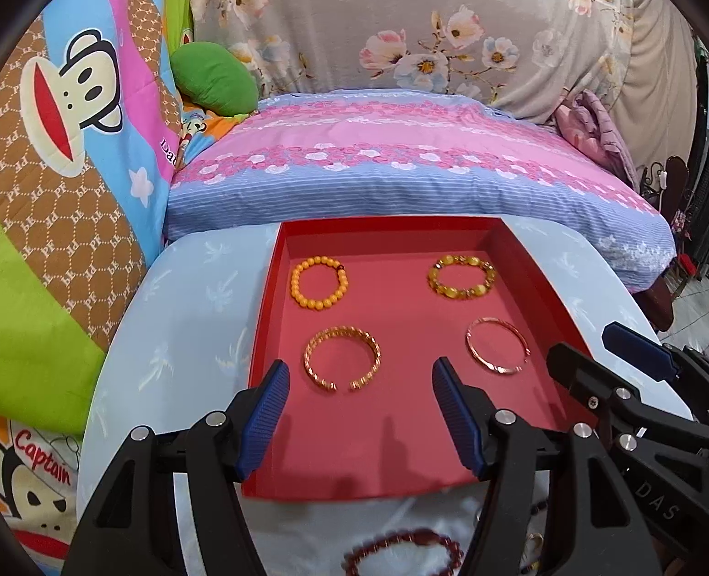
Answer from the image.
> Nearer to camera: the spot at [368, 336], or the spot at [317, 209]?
spot at [368, 336]
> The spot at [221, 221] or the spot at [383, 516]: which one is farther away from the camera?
spot at [221, 221]
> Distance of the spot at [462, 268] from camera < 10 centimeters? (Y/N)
N
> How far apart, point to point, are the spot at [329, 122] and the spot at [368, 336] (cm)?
58.5
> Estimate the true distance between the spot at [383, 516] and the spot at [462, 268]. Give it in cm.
24.7
